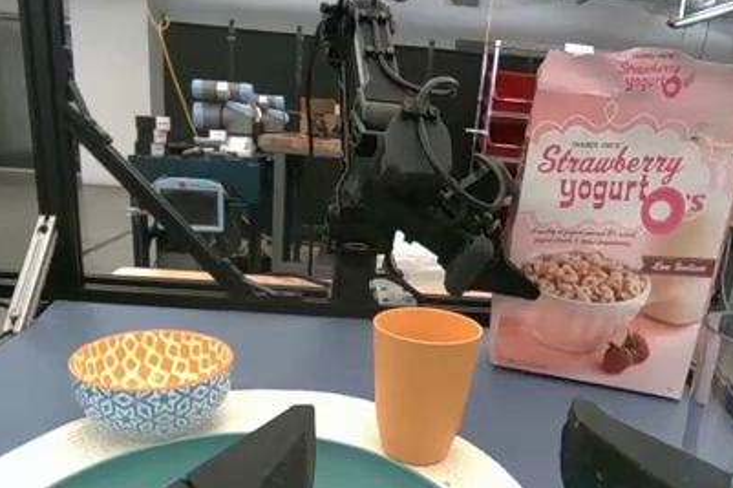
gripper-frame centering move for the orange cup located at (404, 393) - right by 0.2in, down by 5.1in
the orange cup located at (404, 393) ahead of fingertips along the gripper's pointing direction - 10.6in
